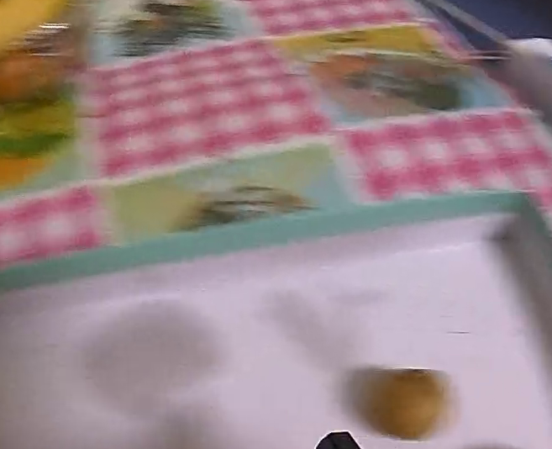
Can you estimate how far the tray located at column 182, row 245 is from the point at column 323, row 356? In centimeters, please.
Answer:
6.8
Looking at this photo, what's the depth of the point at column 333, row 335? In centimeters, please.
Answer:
19.6
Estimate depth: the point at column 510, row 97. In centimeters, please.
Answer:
28.9
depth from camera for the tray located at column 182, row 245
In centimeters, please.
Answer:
19.4
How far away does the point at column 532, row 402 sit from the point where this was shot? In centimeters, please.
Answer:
18.0
